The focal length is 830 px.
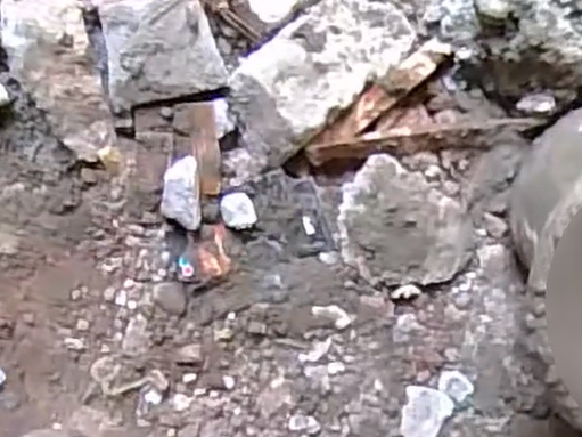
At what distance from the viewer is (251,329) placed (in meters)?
0.644

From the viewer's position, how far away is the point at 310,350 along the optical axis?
65.8 cm

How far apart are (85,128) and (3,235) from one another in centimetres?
9.9

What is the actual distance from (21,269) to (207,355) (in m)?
0.155

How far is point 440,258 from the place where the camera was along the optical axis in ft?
2.100

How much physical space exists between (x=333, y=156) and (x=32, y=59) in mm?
222

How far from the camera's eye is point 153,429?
2.161ft

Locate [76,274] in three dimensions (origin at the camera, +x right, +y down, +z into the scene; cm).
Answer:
(-15.9, 4.1, 61.5)

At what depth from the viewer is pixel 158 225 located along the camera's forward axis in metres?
0.619

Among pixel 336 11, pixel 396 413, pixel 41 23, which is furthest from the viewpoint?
pixel 396 413

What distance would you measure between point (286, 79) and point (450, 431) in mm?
319

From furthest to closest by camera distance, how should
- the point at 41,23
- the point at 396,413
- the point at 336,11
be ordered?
the point at 396,413
the point at 336,11
the point at 41,23

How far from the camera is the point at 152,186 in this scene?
601 mm

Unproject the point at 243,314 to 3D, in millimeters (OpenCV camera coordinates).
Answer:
(-37, 73, 640)

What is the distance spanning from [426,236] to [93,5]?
297 mm

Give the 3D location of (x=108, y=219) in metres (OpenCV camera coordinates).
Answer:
(-0.134, 0.001, 0.610)

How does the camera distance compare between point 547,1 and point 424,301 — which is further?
point 424,301

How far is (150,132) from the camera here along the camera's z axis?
0.593m

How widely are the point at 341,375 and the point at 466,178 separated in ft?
0.604

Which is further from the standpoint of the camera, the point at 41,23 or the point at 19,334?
the point at 19,334

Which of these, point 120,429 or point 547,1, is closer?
point 547,1

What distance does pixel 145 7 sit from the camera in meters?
0.562

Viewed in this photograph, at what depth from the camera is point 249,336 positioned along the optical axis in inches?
25.48
